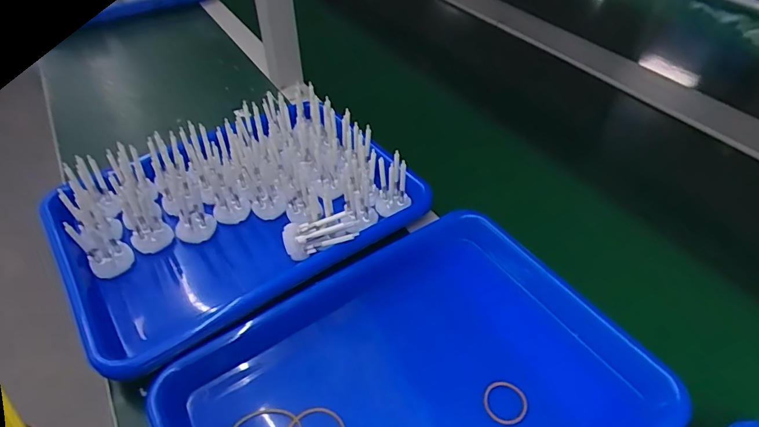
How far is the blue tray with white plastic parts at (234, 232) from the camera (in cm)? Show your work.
Edge pixels: (82, 345), (405, 161)
Actual span ≈ 36.7 cm
Span in pixels = √((405 - 82)² + (345 - 161)²) = 372 px
Focal length ≈ 460 px
Depth = focal length · actual span / span in pixels = 460 · 36.7 / 372 = 45.4 cm
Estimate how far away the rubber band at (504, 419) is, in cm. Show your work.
Edge pixels: (482, 402), (528, 402)
Actual span ≈ 3.5 cm
Span in pixels = 528 - 482 = 46 px
Depth = focal length · actual span / span in pixels = 460 · 3.5 / 46 = 35.0 cm
